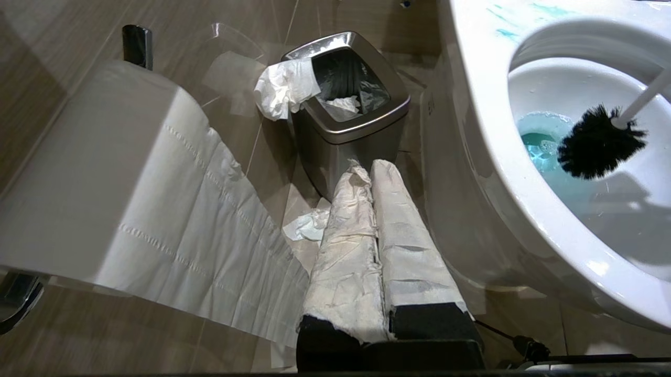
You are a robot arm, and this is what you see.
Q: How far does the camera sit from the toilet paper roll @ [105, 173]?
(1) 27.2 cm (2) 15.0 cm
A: (2) 15.0 cm
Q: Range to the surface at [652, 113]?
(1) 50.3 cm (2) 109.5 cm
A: (1) 50.3 cm
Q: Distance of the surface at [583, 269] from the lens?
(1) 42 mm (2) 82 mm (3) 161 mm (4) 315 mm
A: (4) 315 mm
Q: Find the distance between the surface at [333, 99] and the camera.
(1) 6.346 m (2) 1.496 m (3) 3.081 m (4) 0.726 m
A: (4) 0.726 m
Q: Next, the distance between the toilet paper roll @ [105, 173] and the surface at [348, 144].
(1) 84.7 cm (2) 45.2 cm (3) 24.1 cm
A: (2) 45.2 cm
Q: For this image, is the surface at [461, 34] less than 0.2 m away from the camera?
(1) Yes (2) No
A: (2) No
